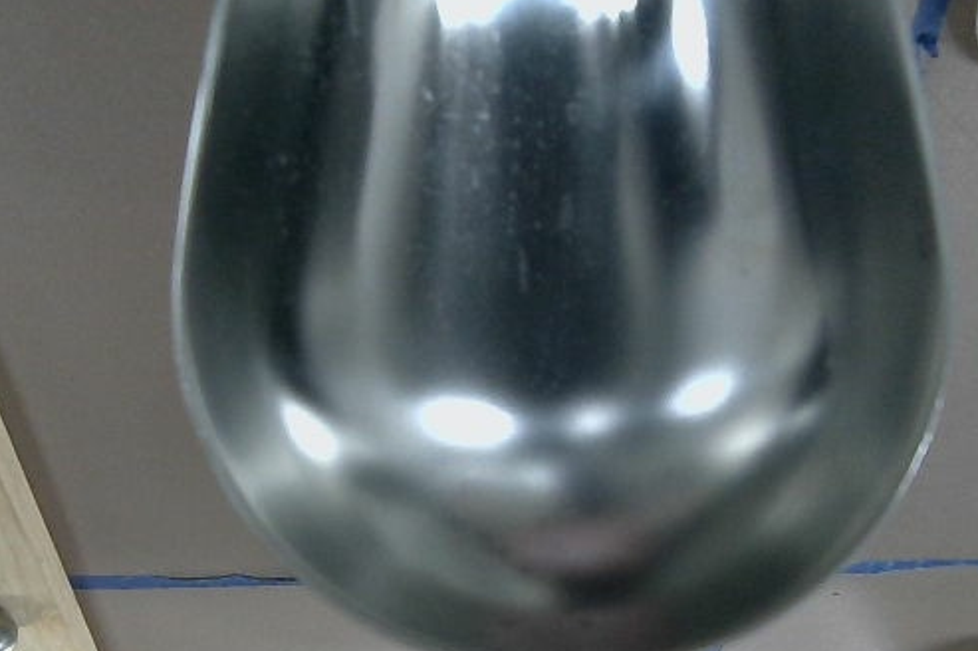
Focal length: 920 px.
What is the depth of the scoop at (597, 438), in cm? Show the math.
Actual span ≈ 8.9 cm
Opposite edges: (205, 438), (923, 438)
Span in pixels = 923 - 205 = 718 px
Distance from the camera = focal length * actual span / span in pixels = 920 * 8.9 / 718 = 11.4 cm
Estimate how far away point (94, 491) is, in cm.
41.1
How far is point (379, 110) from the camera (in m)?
0.118
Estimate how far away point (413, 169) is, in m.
0.117
